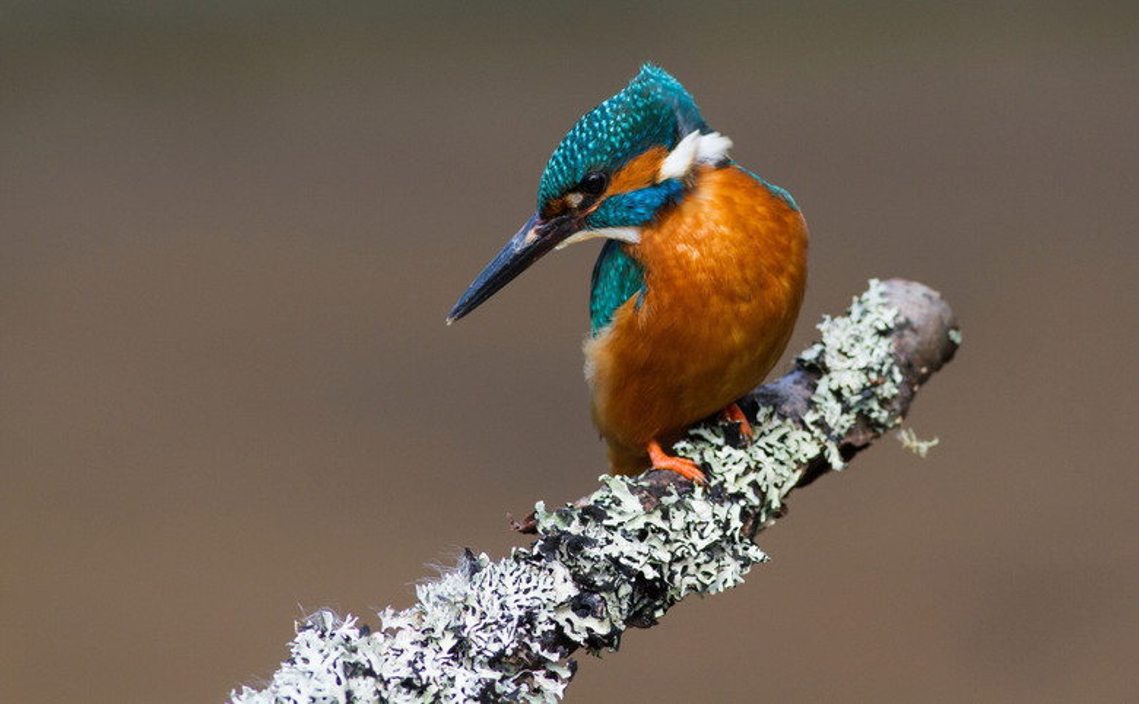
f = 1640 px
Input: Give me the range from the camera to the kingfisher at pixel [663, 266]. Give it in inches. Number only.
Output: 14.5
